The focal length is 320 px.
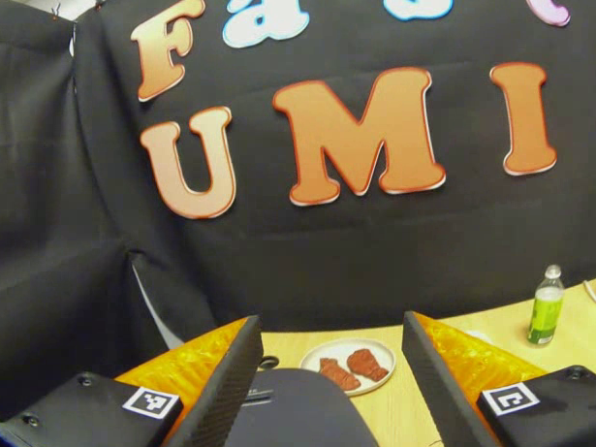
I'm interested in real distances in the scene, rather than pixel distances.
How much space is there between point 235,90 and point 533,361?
3.174ft

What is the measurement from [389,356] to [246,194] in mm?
544

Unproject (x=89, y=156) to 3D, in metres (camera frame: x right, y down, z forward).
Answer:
(-0.731, -0.236, 0.881)

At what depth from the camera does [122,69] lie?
779 mm

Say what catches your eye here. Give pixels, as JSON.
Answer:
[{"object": "pale wooden desk", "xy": [577, 340]}]

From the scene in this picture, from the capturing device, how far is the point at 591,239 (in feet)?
1.869

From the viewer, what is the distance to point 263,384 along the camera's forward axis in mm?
378

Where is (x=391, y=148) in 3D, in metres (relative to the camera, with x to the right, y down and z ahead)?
(0.200, -0.181, 0.630)

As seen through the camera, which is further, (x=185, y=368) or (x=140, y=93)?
(x=140, y=93)

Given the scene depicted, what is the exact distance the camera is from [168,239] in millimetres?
972

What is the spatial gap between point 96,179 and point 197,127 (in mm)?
476

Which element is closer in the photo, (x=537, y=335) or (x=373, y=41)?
(x=537, y=335)

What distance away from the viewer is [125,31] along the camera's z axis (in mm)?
733

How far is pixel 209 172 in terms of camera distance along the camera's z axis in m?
0.788

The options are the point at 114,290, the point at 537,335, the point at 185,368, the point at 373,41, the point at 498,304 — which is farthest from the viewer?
the point at 114,290

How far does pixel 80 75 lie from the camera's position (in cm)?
80.2

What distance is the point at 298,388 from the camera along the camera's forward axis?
36.5 centimetres

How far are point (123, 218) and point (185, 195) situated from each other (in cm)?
31.8
